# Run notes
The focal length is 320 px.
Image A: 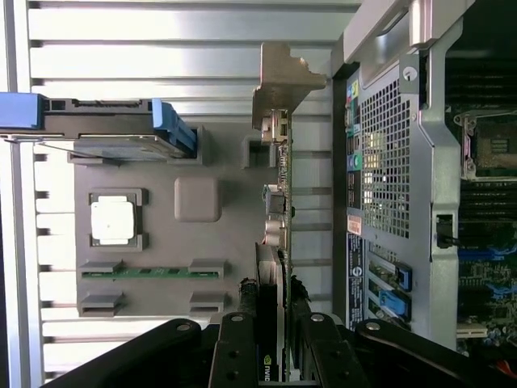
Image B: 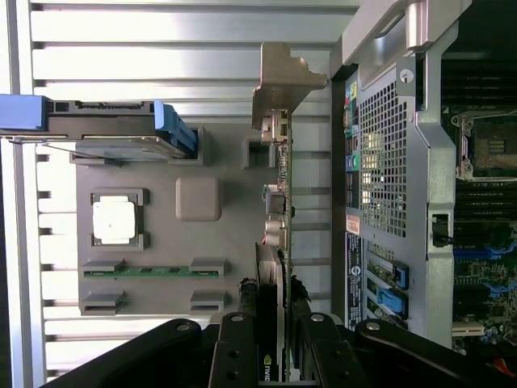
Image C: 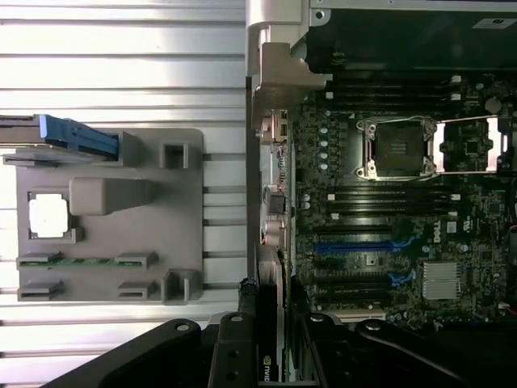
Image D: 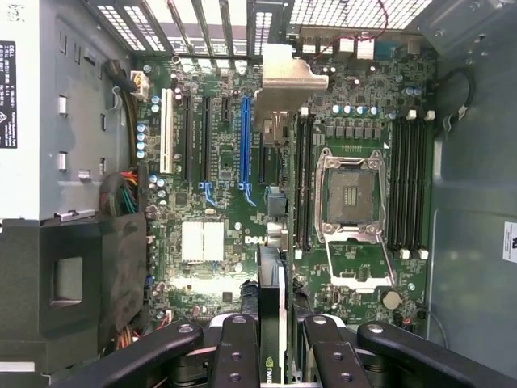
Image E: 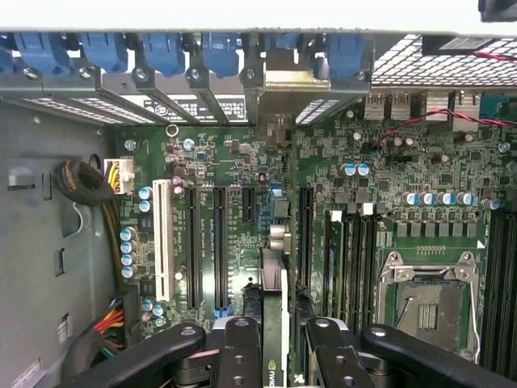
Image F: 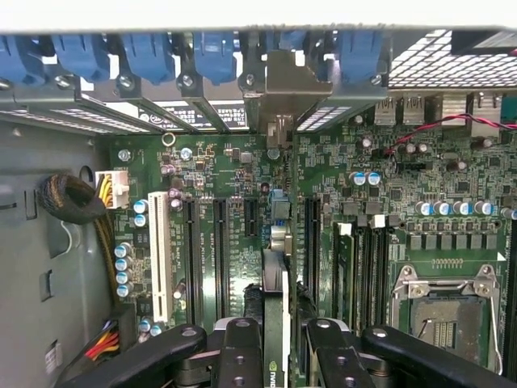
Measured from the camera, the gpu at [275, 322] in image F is 13.3 cm away.
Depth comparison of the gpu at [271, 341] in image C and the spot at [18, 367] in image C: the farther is the spot at [18, 367] in image C.
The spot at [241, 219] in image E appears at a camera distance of 23.2 cm.
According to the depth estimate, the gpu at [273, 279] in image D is 14.2 cm from the camera.
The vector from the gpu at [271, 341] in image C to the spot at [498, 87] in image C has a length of 41.9 cm.
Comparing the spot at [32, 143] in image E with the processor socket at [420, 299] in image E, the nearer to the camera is the spot at [32, 143] in image E.
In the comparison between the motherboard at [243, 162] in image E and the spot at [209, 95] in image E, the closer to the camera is the spot at [209, 95] in image E.
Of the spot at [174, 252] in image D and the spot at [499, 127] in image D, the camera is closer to the spot at [499, 127] in image D.
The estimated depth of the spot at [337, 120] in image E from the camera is 22.5 cm.
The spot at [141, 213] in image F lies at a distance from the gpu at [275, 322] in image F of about 12.2 cm.
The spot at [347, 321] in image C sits 37.0 cm from the camera.
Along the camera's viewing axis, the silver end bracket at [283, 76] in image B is 11.7 cm out.
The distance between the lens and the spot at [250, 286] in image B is 14.5 cm.
